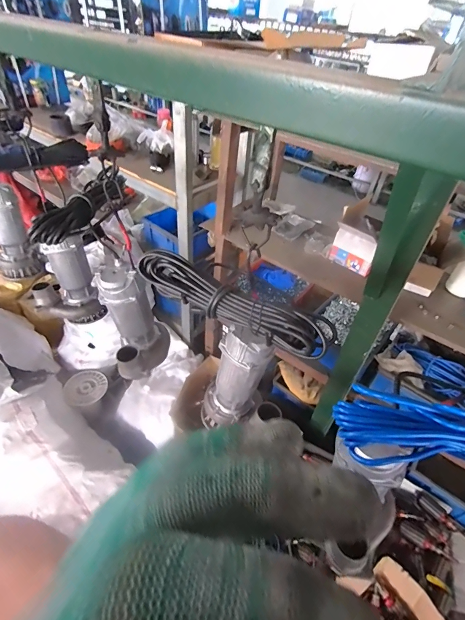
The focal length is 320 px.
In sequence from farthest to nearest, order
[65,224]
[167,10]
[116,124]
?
[116,124] → [167,10] → [65,224]

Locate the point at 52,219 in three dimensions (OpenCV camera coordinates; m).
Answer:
(-0.377, -0.190, 0.676)

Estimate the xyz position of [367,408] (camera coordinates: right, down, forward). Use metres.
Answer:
(0.174, 0.126, 0.415)

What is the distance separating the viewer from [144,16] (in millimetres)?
1052

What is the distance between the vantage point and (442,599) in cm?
113.1

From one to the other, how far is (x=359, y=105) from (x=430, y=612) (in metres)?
1.45

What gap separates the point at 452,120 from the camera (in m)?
0.30

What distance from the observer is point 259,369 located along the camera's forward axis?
0.82 m

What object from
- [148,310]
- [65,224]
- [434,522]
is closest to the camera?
[65,224]

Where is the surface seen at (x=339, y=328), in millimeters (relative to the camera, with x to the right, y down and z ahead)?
(439, 74, 1317)

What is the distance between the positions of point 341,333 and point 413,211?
65.5 centimetres

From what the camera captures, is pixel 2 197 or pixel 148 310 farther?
pixel 2 197

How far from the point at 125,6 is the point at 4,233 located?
37.70 inches

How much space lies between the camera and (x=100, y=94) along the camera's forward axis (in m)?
0.64

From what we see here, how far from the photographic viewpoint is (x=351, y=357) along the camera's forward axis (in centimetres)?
104.2

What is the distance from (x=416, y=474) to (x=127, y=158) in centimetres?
189.8

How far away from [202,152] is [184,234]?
1.409 ft

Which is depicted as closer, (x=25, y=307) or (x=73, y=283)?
(x=73, y=283)

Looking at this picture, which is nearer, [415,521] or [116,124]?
[415,521]

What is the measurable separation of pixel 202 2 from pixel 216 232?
35.34 inches

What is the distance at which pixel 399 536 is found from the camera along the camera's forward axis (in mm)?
1209

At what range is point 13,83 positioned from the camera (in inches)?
72.91

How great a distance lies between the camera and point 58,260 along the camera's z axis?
1144mm
